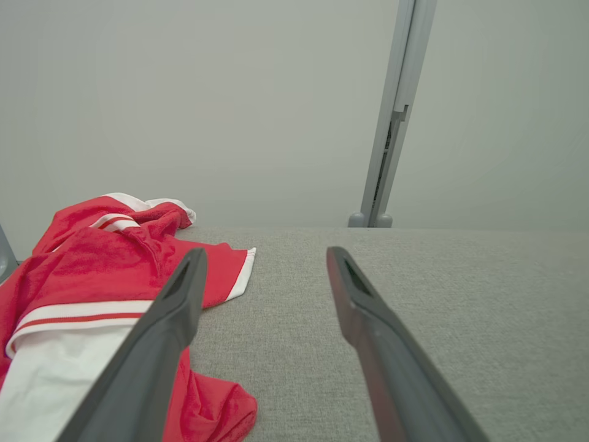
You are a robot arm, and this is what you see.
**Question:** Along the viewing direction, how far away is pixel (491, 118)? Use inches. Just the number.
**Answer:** 28.7

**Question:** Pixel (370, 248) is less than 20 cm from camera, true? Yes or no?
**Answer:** no

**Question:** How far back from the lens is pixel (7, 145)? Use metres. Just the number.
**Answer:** 0.657

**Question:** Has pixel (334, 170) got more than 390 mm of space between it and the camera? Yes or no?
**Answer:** yes

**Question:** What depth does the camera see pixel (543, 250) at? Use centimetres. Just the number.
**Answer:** 42.1

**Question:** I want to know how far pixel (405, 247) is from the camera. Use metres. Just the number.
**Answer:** 0.404

